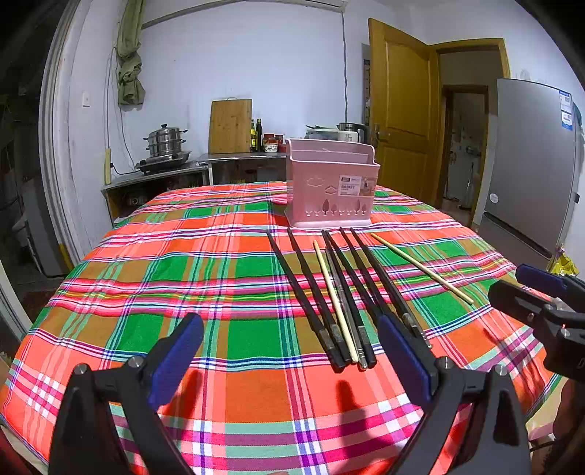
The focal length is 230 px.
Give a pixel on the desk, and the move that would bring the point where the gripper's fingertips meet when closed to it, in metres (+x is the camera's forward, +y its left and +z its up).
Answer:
[109,292], offset (0.073, 0.215, -0.014)

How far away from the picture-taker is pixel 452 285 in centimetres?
22.4

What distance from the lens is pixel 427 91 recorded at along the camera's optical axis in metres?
1.313

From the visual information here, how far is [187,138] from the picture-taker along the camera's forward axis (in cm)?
145.2

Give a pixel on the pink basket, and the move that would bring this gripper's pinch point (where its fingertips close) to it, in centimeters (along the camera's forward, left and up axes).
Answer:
[331, 182], offset (19.9, -6.4, 13.9)

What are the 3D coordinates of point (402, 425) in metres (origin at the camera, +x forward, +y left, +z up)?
(0.099, -0.073, -0.113)

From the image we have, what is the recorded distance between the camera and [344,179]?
1.080ft

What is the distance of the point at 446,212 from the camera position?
2.763 m

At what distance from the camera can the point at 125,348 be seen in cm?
14.4

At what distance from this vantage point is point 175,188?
1266mm

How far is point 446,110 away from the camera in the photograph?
2214 millimetres

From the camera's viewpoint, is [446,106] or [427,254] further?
[446,106]

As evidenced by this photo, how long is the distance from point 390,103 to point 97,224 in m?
2.209

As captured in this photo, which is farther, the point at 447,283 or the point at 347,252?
the point at 347,252

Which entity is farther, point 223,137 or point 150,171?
point 223,137

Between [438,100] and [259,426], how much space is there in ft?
7.891

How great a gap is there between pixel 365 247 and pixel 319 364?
194 mm

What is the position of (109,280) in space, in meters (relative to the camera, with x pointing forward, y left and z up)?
(0.222, 0.234, -0.038)

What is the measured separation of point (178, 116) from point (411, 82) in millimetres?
1900
